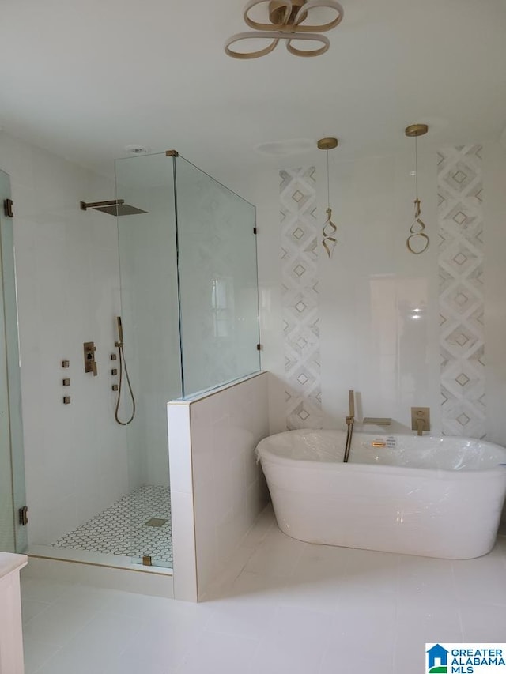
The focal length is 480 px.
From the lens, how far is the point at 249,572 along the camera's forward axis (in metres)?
2.82

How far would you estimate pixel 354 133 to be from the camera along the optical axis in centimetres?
310

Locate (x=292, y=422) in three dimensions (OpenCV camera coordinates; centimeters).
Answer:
(32, 69, 388)

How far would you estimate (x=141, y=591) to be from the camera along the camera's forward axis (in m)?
2.66

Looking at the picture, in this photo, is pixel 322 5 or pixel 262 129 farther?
pixel 262 129

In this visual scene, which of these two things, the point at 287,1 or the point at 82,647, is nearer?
the point at 287,1

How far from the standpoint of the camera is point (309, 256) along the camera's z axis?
12.4ft

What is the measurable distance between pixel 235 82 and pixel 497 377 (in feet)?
8.45

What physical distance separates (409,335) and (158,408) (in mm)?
1900

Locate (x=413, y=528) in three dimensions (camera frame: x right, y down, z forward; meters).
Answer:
(0.97, 1.16, 2.90)

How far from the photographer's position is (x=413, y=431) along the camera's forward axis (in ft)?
11.7

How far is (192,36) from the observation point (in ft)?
6.39

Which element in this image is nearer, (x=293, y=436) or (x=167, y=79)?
(x=167, y=79)

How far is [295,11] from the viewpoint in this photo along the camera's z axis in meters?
1.76

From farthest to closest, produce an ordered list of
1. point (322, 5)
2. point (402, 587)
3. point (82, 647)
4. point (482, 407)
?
1. point (482, 407)
2. point (402, 587)
3. point (82, 647)
4. point (322, 5)

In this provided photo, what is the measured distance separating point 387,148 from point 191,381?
2167 millimetres

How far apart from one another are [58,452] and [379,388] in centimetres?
235

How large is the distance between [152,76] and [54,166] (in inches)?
54.7

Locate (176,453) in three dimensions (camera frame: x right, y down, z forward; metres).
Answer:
(-0.41, 0.62, 2.58)

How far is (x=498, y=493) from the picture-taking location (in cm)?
272

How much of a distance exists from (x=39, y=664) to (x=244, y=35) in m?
2.69

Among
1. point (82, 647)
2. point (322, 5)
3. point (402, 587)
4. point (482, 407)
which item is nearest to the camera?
point (322, 5)

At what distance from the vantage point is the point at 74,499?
338cm
